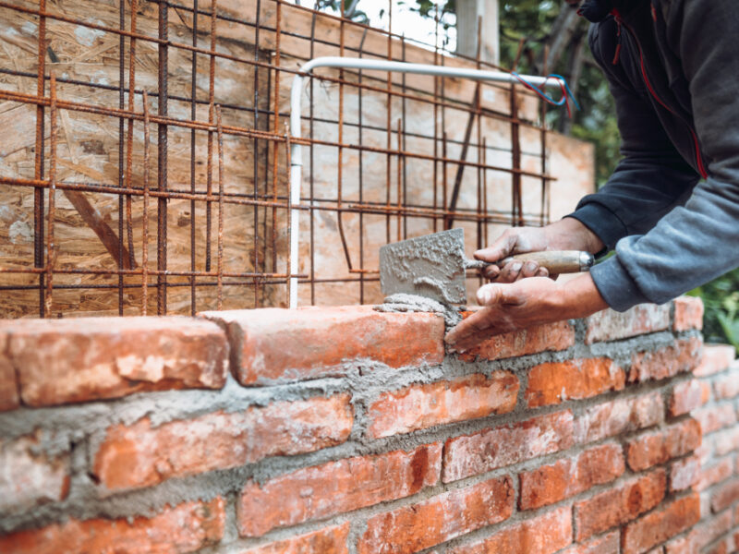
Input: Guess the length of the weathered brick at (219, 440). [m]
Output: 0.242 m
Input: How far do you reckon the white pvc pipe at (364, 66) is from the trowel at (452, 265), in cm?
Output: 38.6 cm
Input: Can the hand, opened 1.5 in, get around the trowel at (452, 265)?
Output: no
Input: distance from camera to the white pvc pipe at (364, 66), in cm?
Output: 101.1 cm
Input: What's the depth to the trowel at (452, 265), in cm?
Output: 78.3 cm
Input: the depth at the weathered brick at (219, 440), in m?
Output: 0.637 m
